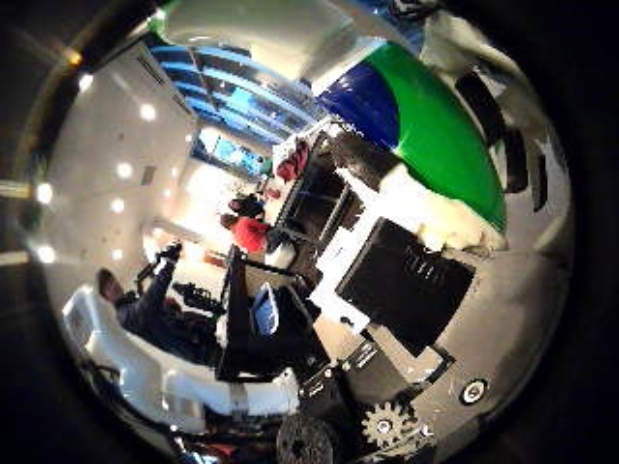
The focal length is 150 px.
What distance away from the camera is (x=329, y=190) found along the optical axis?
1847 mm

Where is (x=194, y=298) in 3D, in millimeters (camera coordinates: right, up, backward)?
(-836, -513, -828)

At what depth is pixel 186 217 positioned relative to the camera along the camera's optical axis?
4560 millimetres

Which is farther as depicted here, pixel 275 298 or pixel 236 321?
pixel 275 298

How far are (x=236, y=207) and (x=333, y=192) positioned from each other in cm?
156.7

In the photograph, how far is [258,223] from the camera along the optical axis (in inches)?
71.27

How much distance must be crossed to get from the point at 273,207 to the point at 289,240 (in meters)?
0.720

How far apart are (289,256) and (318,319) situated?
1.613 meters

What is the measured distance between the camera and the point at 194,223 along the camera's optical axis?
4746 millimetres

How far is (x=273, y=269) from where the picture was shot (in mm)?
1231

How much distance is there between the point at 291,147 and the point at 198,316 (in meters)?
1.525

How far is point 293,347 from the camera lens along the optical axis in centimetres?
51.1

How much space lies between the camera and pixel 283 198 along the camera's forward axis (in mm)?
1270

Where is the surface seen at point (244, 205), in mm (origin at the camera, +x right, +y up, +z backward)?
(-1061, 380, -2294)

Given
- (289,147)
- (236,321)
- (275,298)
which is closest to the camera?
(236,321)

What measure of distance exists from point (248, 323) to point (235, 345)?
5.33 inches

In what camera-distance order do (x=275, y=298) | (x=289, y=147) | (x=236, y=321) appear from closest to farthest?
(x=236, y=321), (x=275, y=298), (x=289, y=147)

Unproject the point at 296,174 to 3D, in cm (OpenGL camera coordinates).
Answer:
(-9.6, 43.8, -114.6)

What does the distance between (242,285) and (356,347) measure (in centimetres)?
72.4

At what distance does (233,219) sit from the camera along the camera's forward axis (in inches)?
65.99

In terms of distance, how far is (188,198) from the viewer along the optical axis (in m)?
4.394
